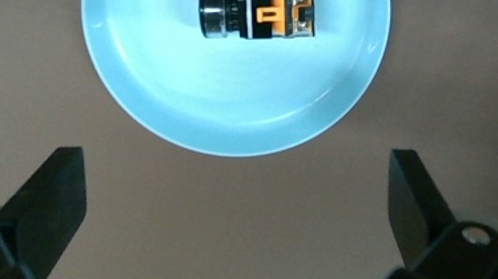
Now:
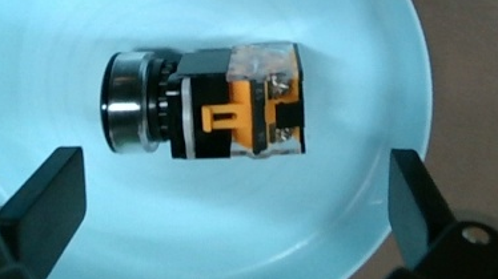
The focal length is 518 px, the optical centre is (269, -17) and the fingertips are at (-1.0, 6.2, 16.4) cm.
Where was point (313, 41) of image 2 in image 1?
out of view
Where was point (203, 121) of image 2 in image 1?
[257, 17]
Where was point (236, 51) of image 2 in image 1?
out of view
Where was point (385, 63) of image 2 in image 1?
out of view
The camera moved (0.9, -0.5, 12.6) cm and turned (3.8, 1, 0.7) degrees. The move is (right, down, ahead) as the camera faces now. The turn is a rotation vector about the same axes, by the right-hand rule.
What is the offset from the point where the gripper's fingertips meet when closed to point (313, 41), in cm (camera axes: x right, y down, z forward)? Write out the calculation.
Same point in image 1: out of view, so can't triangulate
Depth ≈ 19.4 cm
Right of the camera = (x − centre x) × depth / focal length = (313 − 269) × 19.4 / 518 = 1.6 cm
Down from the camera = (y − centre y) × depth / focal length = (41 − (-17)) × 19.4 / 518 = 2.2 cm
Offset = (right, down, depth) − fingertips = (1.6, 2.2, 19.4) − (-1.0, 6.2, 16.4) = (2.6, -4.0, 3.0) cm
Would closing now pinch that exact spot? no
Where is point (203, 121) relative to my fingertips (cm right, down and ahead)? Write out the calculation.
Same point in image 1: (257, 17)
Lens distortion: small
Corrected for the turn = (257, 17) rotated by (-3.8, -1, -0.7) degrees = (248, 52)
Parallax in y = 52 − 121 = -69 px
Pixels from centre = 52 − (-17) = 69 px
Depth = (focal length × move down − pixels from centre × move ahead) / parallax = (518 × (-0.5) − 69 × 12.6) / (-69) = (-259 − 869.4) / (-69) = -1128.4 / (-69) = 16.4 cm
Right of the camera = (x − centre x) × depth / focal length = (203 − 269) × 16.4 / 518 = -2.1 cm
Down from the camera = (y − centre y) × depth / focal length = (121 − (-17)) × 16.4 / 518 = 4.4 cm
Offset = (right, down, depth) − fingertips = (-2.1, 4.4, 16.4) − (-1.0, 6.2, 16.4) = (-1.1, -1.8, 0.0) cm
Would closing now pinch that exact spot? no
